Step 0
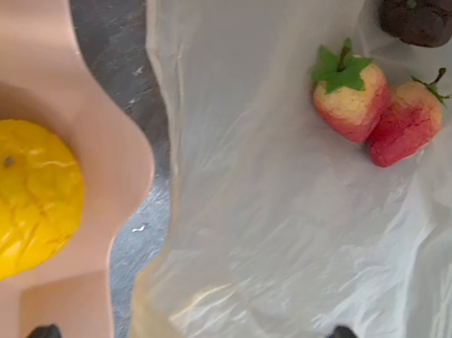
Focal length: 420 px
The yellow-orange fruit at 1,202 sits 15.8 cm from the camera.
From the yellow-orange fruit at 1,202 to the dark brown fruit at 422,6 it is 32.8 cm.
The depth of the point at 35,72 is 18.9 cm.
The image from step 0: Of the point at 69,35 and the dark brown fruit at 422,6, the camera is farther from the dark brown fruit at 422,6.
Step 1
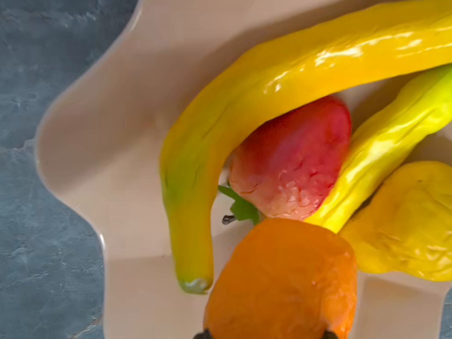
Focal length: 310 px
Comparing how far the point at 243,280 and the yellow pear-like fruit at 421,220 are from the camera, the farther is the yellow pear-like fruit at 421,220.
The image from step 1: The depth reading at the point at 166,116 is 14.7 cm.
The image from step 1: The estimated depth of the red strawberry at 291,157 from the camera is 15.2 cm.
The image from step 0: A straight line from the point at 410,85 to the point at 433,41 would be 3.7 cm long.
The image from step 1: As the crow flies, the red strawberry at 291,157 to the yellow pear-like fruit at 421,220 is 7.3 cm.
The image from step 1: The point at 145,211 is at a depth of 15.5 cm.
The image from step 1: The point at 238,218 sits 16.9 cm from the camera.
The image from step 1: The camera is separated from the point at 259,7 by 13.7 cm.
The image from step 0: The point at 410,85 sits 36.4 cm from the camera.
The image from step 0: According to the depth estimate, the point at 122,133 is 19.7 cm from the camera.
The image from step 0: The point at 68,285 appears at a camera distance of 22.0 cm.
